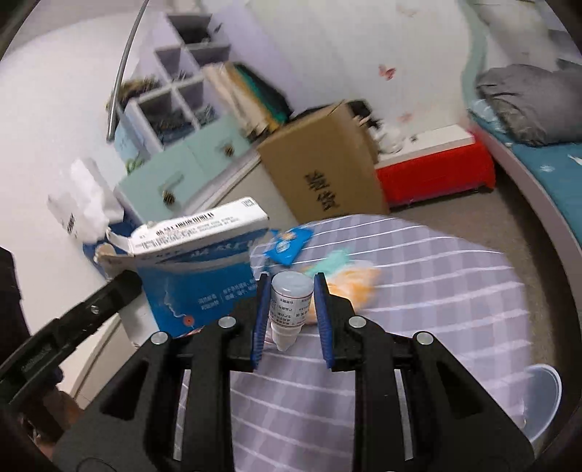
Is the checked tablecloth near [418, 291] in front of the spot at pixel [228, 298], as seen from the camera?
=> no
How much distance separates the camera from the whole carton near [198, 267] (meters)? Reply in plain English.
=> The depth of the whole carton near [198, 267] is 0.145 meters.
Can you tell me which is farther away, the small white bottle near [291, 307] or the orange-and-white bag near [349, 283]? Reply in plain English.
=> Between the small white bottle near [291, 307] and the orange-and-white bag near [349, 283], the greater distance from the camera belongs to the orange-and-white bag.
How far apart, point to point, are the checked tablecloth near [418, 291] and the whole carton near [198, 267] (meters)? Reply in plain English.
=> In the real scene, the checked tablecloth near [418, 291] and the whole carton near [198, 267] are separated by 0.227 meters, point to point.
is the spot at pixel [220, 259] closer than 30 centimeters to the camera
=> yes
